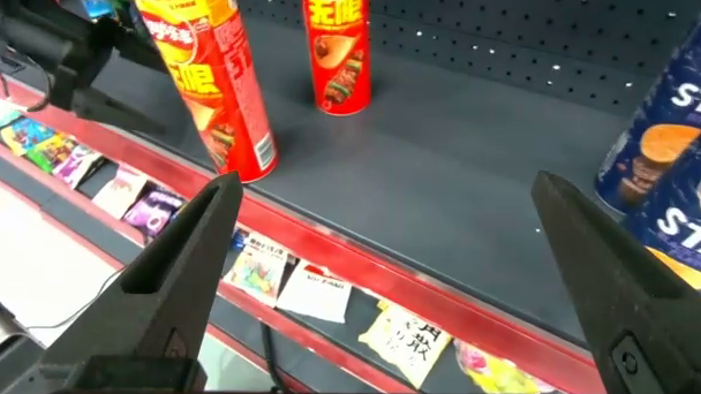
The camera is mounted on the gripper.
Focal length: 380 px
> Please determine whether the point at x=409, y=22 is closer to the camera than the point at x=72, y=229. True or false?
true
> Please determine whether the point at x=119, y=311 is closer to the camera than the point at x=226, y=84. True or false?
true
> Please determine whether the point at x=263, y=29 is closer to the camera than the point at x=149, y=309. True or false?
false
> is the point at x=17, y=233 further away than 0.6 m from cam
True or false?
true
